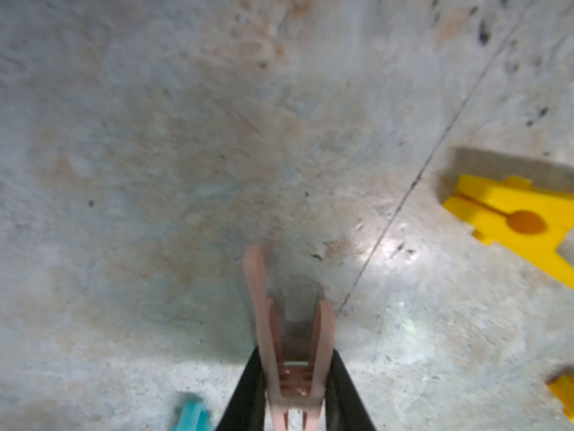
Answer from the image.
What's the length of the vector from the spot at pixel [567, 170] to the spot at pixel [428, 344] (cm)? Best guess: 6.9 cm.
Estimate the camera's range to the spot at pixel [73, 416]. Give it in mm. The spot at pixel [73, 416] sits about 110 mm away.
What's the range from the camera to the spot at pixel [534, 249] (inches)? That's 2.5 in.
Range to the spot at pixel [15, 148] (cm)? The camera is 6.7 cm from the spot at pixel [15, 148].
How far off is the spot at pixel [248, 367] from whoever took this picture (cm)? About 8.1 cm from the camera.
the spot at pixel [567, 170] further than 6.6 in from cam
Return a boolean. false
